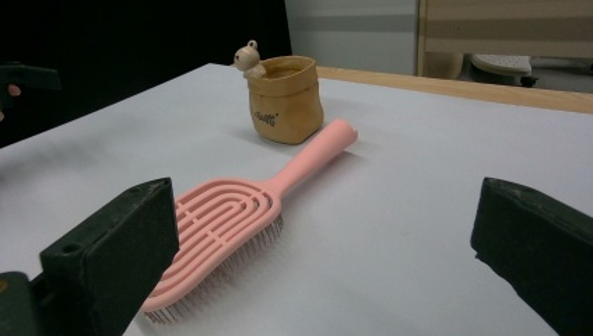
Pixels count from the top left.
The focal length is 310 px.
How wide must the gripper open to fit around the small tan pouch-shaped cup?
2.9 inches
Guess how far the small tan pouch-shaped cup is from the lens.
12.1 inches
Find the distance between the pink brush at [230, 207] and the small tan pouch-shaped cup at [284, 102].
5.3 inches
